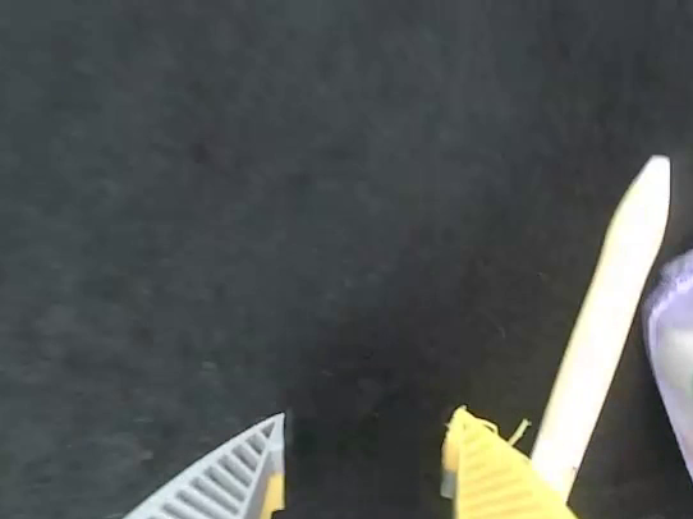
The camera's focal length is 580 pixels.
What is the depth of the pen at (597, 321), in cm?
14.8
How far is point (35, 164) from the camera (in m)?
0.127
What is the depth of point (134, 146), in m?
0.129
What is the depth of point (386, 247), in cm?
14.4
